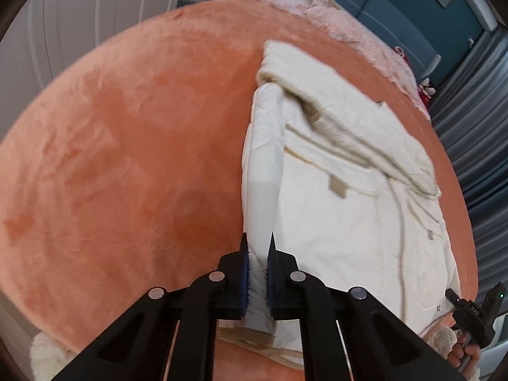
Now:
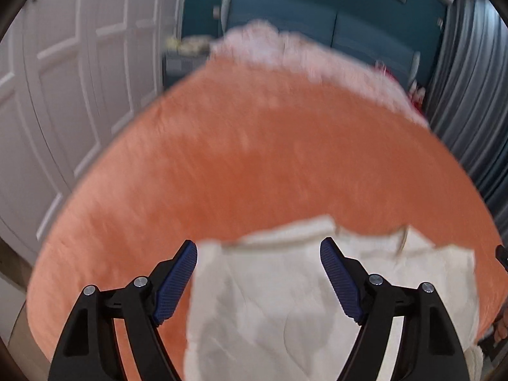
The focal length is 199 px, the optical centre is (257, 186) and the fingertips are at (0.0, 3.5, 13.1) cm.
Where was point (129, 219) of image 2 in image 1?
[131, 80]
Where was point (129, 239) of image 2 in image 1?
[126, 96]
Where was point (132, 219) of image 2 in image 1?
[135, 80]
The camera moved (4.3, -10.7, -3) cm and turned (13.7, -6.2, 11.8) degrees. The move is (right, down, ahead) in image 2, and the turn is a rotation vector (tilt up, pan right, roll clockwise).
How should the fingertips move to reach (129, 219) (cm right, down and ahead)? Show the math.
Same point in image 1: (131, 80)
Lens distortion: too large to triangulate
Depth by eye ≈ 26.3 cm
Right of the camera ≈ -20.3 cm
Down from the camera ≈ 5.2 cm
Offset = (right, down, depth) - fingertips = (-20.3, 5.2, 26.3) - (0.0, 3.5, 13.1) = (-20.3, 1.7, 13.2) cm
Is that point where the fingertips would close? no
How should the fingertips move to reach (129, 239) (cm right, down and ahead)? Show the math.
Same point in image 1: (126, 96)
Lens distortion: too large to triangulate
Depth by eye ≈ 24.1 cm
Right of the camera ≈ -19.0 cm
Down from the camera ≈ 7.7 cm
Offset = (right, down, depth) - fingertips = (-19.0, 7.7, 24.1) - (0.0, 3.5, 13.1) = (-19.0, 4.2, 11.0) cm
Is that point where the fingertips would close? no
